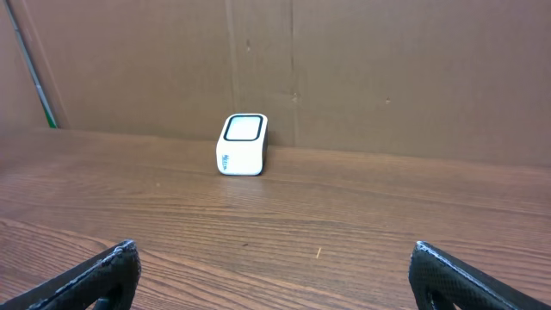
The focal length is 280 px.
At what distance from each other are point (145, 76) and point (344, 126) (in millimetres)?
531

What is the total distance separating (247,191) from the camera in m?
0.490

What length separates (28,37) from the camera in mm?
858

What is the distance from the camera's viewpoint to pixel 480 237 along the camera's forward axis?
1.173 ft

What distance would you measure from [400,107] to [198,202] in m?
0.430

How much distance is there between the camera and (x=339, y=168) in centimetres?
55.1

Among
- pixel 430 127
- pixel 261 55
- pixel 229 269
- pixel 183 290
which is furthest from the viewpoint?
pixel 261 55

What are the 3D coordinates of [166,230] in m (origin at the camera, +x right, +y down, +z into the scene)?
(-0.155, 0.111, 0.404)

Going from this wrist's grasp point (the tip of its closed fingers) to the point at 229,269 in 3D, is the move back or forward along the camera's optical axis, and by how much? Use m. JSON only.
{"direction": "forward", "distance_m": 0.238}

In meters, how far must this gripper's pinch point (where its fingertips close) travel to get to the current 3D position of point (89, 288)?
0.053

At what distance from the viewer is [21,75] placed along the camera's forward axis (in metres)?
0.942

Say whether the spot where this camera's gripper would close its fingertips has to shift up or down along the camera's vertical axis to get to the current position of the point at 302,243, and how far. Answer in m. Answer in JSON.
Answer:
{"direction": "down", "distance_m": 0.082}

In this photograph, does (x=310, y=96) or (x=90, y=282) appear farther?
(x=310, y=96)

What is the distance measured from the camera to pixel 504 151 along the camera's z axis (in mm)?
532

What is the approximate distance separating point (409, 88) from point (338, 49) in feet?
0.515

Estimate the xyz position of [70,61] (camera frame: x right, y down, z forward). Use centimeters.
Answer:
(-60.9, -27.7, 83.0)

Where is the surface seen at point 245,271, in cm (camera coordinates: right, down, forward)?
(-3.2, 13.8, 32.7)

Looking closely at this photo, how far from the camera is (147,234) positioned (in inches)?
15.61

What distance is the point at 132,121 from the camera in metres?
0.829

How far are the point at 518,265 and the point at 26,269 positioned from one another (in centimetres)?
59.0

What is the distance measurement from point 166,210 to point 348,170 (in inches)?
13.15

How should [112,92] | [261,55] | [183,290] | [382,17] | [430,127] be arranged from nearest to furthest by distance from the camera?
[183,290] → [382,17] → [430,127] → [261,55] → [112,92]

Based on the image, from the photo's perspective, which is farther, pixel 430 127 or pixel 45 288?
pixel 430 127

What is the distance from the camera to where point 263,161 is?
1.813 ft

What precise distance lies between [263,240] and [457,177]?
37.0 cm

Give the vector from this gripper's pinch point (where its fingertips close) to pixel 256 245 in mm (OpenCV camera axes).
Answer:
(-22, 85, 270)
